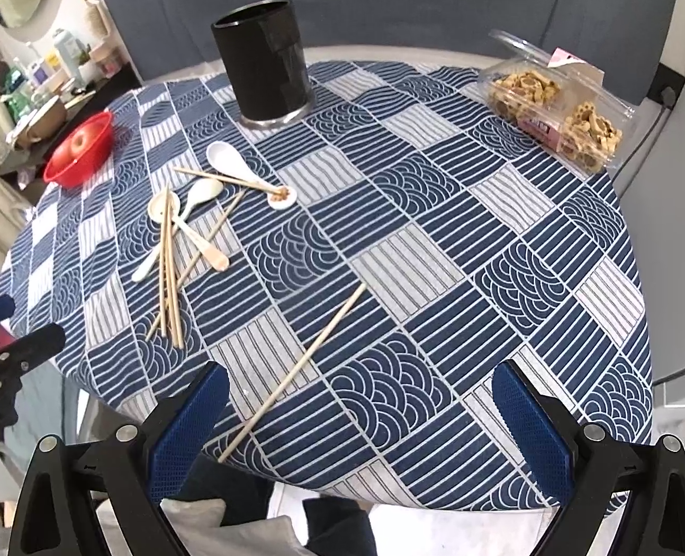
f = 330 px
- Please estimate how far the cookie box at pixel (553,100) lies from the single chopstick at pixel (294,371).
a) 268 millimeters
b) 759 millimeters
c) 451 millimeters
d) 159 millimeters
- c)
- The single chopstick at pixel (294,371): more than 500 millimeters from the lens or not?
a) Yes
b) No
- b)
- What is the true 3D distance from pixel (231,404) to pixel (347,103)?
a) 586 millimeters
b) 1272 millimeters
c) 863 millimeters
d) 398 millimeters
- d)
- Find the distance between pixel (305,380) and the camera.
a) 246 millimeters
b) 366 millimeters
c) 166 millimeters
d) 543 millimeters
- a)
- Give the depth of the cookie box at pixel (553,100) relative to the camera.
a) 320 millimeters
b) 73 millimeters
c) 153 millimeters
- a)
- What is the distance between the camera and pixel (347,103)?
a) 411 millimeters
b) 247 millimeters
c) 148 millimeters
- a)
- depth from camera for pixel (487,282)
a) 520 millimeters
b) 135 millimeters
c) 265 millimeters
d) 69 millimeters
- c)
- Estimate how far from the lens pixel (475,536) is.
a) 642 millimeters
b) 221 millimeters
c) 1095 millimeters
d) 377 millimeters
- a)
